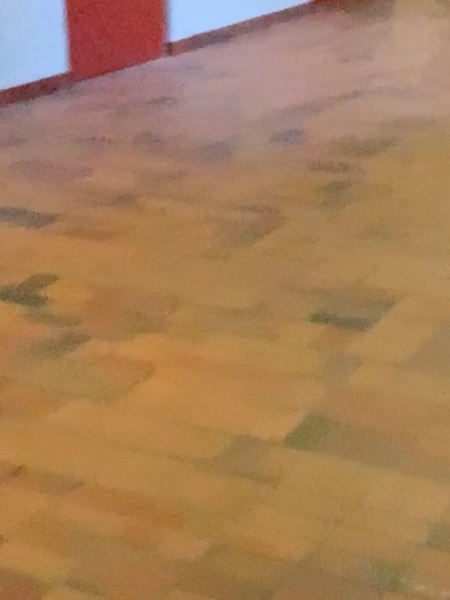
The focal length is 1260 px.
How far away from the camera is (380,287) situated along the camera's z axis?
4293mm

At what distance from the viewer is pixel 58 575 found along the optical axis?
102 inches

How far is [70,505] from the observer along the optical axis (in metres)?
2.88

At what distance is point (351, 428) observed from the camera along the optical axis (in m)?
3.26

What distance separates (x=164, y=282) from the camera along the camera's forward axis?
14.3 ft

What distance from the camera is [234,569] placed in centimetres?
262
